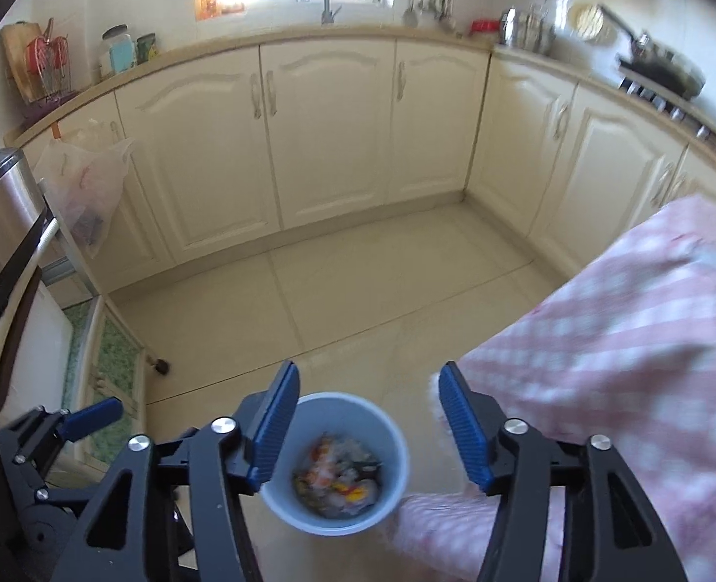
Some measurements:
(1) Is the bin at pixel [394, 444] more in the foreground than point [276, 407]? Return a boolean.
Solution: False
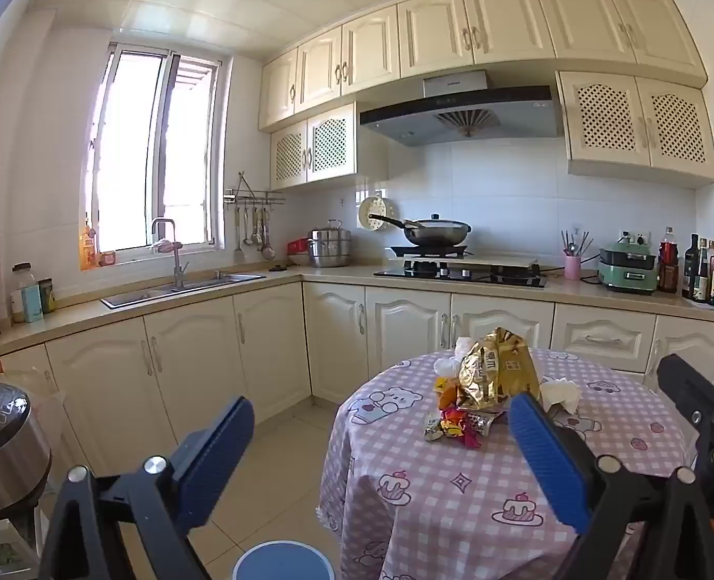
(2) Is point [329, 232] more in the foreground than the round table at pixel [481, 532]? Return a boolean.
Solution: False
